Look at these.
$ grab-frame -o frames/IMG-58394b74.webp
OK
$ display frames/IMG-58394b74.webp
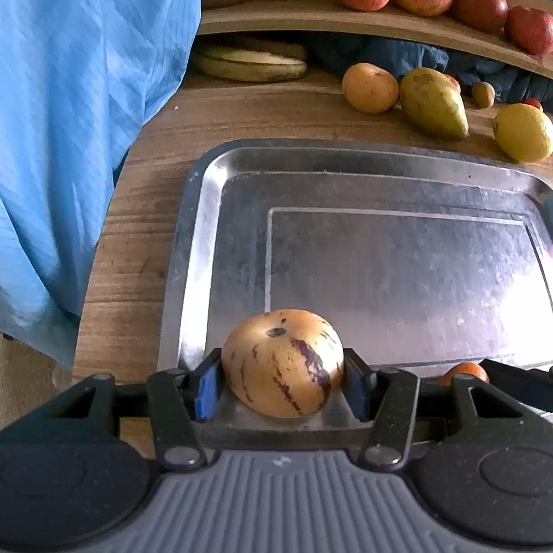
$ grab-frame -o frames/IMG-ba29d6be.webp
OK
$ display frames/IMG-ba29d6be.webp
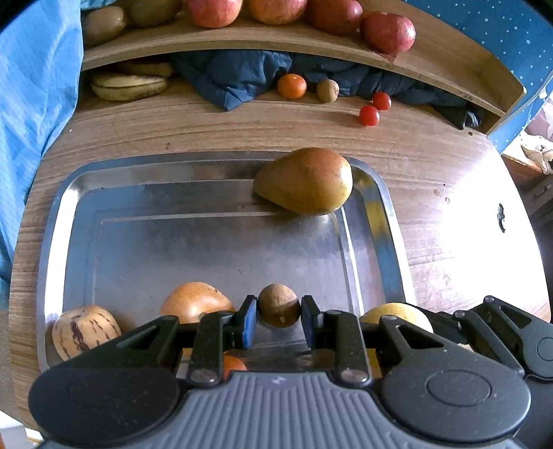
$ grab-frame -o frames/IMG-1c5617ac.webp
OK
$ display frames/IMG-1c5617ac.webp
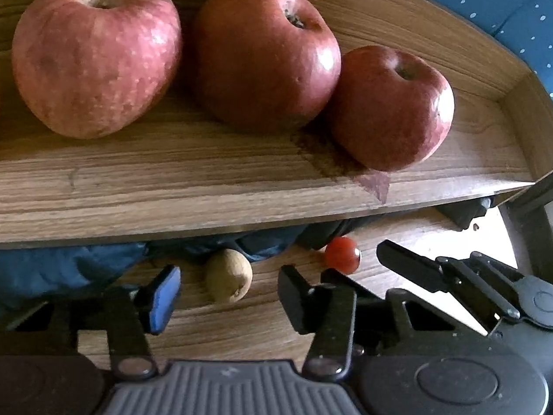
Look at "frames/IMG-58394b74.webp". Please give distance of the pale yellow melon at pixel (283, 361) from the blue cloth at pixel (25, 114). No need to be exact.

0.21m

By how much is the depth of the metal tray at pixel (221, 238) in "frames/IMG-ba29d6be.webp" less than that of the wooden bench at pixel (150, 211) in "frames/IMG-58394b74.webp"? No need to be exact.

0.03m

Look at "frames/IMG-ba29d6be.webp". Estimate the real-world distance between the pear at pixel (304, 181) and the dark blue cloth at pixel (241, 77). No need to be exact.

0.16m

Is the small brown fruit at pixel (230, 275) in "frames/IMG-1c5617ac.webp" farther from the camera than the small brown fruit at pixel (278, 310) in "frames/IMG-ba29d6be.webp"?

yes

